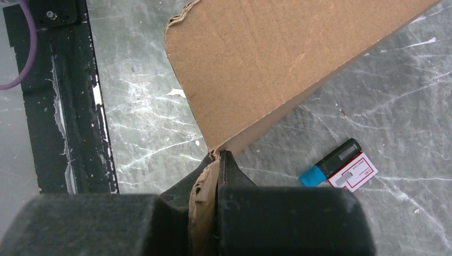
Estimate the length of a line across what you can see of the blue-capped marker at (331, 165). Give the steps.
Real span ≈ 2.6 cm
Edge pixels: (325, 157), (336, 171)
Span in the image = sqrt((336 - 325)^2 + (171 - 157)^2) = 18 px
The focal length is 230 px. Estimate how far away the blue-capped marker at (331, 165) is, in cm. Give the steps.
Distance = focal length * real span / span in the image = 230 * 2.6 / 18 = 33.2 cm
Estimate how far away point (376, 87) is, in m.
0.367
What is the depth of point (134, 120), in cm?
36.2
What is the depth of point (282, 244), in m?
0.029
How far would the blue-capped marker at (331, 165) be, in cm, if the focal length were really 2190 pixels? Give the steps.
Distance = focal length * real span / span in the image = 2190 * 2.6 / 18 = 316.3 cm
